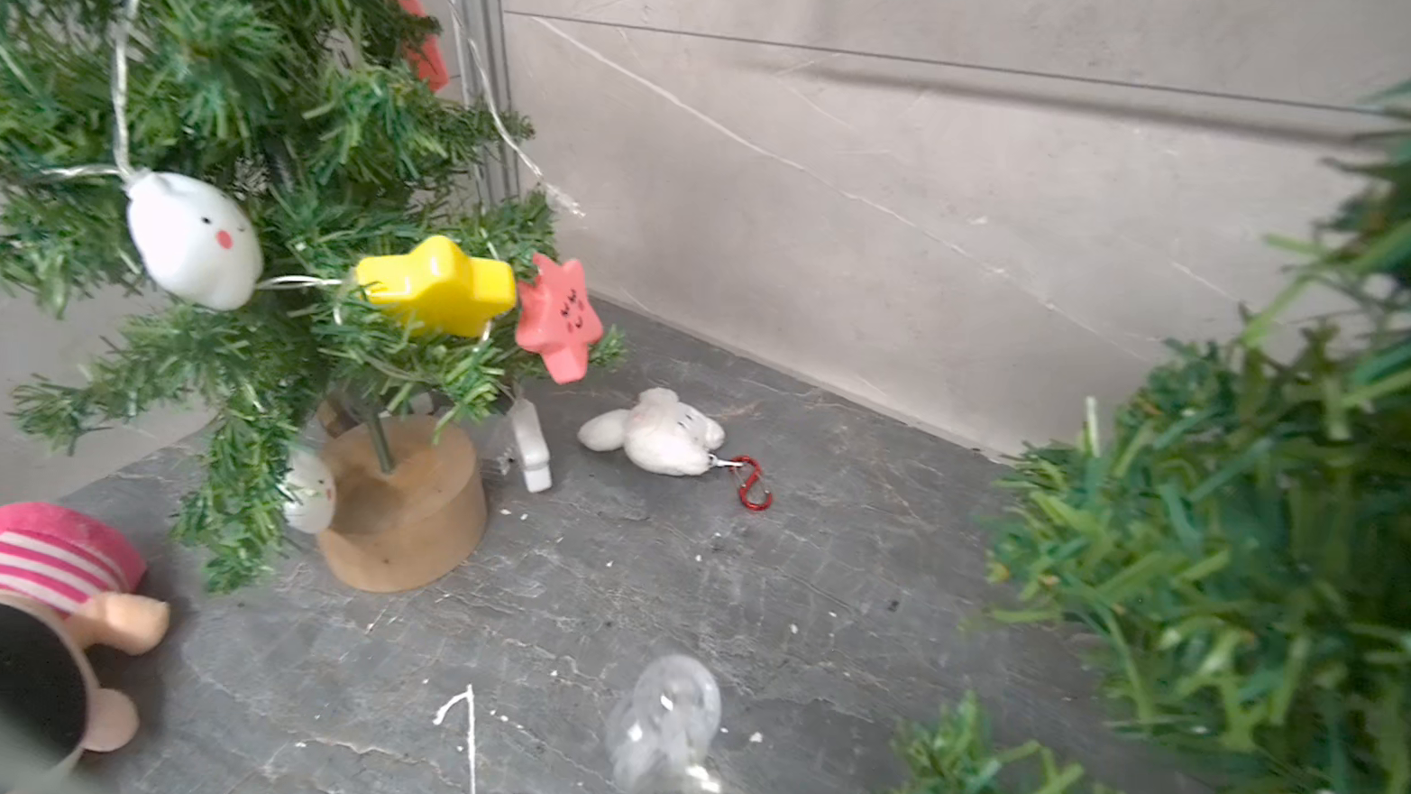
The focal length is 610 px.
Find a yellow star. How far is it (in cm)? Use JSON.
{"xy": [437, 285], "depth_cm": 21.7}
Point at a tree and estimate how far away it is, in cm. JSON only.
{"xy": [280, 101], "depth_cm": 20.2}
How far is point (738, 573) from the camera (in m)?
0.38
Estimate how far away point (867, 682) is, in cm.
32.6
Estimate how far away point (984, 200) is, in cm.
40.9
